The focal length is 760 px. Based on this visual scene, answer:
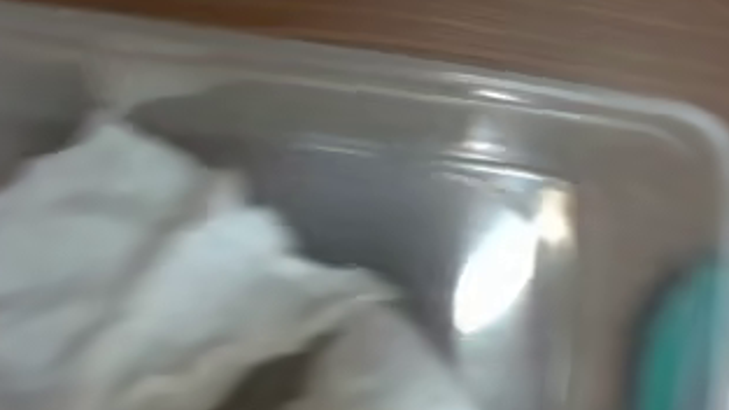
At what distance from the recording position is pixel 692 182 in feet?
0.888

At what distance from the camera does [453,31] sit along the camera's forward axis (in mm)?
272

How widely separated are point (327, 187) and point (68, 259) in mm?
79

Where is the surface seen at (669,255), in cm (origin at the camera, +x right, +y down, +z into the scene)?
(11.3, 1.8, 26.6)

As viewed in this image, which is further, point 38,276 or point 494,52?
point 494,52

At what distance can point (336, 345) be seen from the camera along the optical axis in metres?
0.234

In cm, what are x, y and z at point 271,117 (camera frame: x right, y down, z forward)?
(-2.9, -2.8, 26.0)

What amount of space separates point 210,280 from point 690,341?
0.167 meters

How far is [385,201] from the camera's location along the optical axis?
0.265 m

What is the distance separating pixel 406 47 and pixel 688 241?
125 millimetres

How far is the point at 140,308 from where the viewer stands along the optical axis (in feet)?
0.752

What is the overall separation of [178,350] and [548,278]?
0.125 m

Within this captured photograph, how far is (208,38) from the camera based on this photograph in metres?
0.269

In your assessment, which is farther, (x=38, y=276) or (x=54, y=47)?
(x=54, y=47)

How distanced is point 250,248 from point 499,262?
87 mm

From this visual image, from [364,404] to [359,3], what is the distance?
0.137m

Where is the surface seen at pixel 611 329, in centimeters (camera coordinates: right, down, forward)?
(9.0, 4.5, 26.5)

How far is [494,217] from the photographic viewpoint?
0.876ft

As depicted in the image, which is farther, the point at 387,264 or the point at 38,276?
the point at 387,264

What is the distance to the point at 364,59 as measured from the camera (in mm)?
269

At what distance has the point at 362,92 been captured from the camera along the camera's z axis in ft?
0.875
